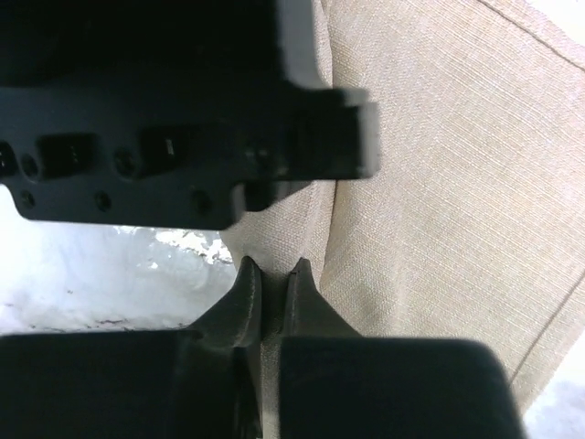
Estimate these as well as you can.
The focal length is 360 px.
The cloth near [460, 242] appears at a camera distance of 16 centimetres.
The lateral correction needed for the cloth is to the right.
